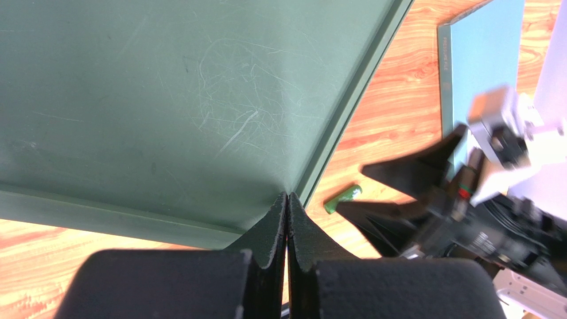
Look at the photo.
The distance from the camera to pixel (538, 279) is 22cm.
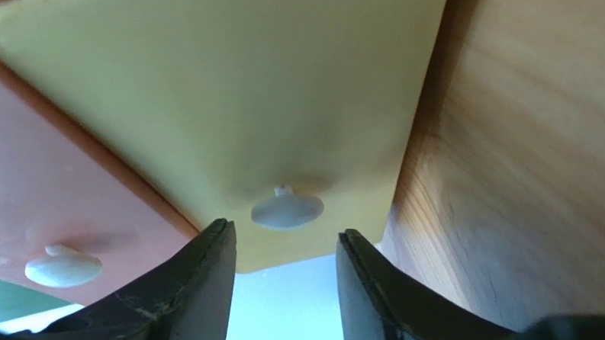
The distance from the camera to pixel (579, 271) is 7cm.
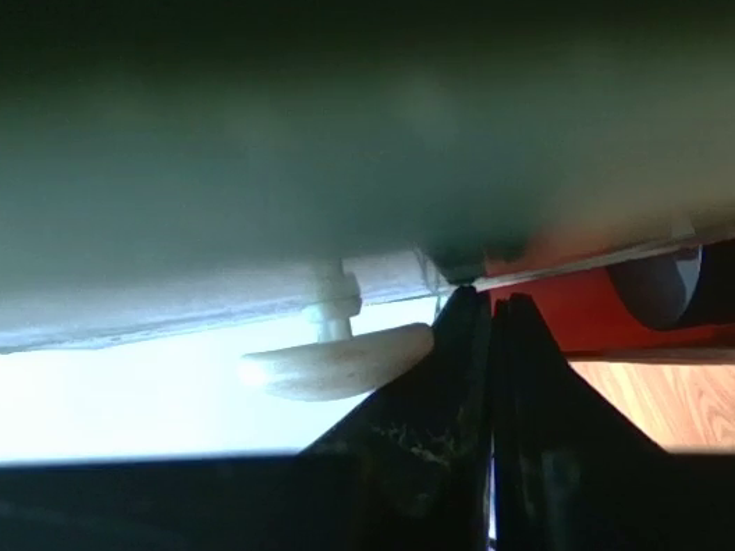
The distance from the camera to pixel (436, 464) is 8cm.
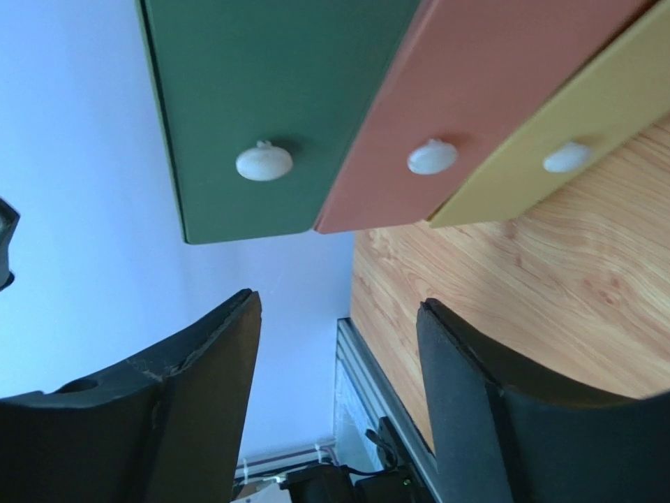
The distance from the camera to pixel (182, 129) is 16cm.
